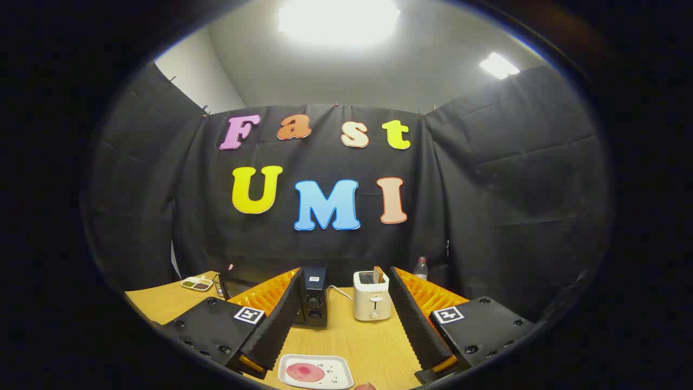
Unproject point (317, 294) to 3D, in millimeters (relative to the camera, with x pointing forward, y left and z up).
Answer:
(393, 85, -271)

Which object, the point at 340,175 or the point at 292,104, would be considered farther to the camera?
the point at 292,104

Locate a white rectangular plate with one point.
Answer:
(335, 374)

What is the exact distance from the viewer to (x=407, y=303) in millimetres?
91

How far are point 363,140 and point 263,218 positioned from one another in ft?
2.677

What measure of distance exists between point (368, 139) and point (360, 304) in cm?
104.3

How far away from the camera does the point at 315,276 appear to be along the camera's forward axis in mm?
495

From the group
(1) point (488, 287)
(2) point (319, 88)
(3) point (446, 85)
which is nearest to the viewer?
(1) point (488, 287)

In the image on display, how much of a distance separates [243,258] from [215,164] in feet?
2.408

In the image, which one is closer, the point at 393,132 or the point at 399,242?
the point at 399,242

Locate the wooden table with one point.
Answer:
[368, 341]

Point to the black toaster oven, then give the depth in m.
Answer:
[314,303], 0.376 m

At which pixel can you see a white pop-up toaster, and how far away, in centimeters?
(372, 303), 43.7 centimeters

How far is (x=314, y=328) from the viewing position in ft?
1.297

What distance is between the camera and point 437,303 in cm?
8.1

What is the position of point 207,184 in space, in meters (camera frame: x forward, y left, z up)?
(0.872, 0.928, 0.132)

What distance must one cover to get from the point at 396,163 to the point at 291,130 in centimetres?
73.4

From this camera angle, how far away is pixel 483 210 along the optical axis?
0.627 meters

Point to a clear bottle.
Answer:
(421, 268)

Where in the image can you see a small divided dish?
(196, 283)

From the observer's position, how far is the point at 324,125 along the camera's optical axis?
1081 mm

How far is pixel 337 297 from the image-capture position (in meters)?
0.629

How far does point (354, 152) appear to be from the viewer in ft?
3.429
